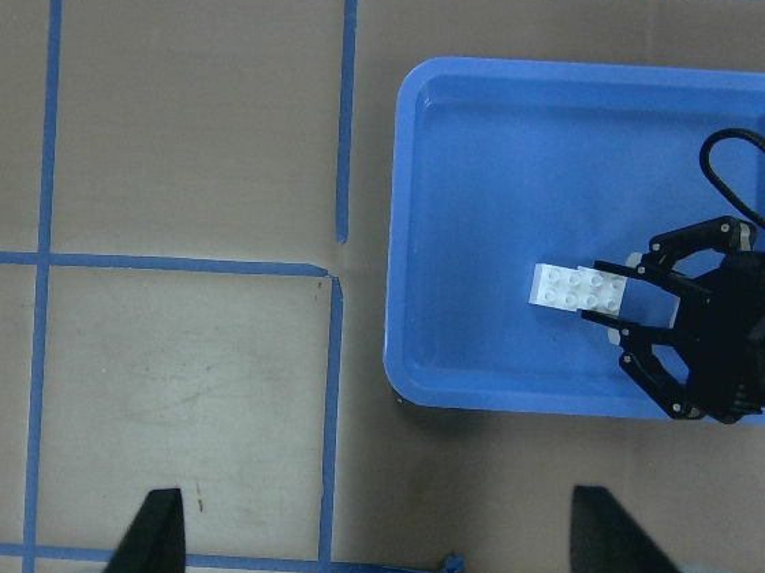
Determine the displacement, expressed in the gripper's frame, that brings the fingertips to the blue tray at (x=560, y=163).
169 mm to the right, 101 mm up and 363 mm forward

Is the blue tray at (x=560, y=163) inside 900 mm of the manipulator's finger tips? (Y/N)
Y

